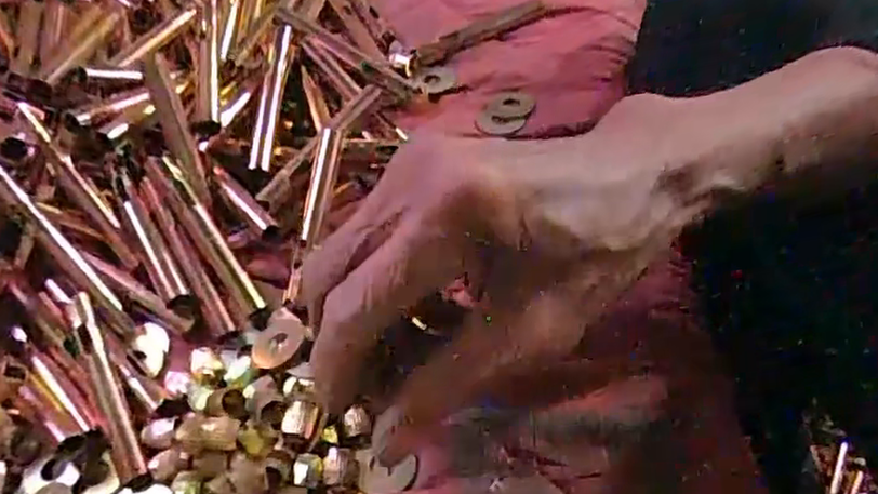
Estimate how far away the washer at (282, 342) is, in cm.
31.2
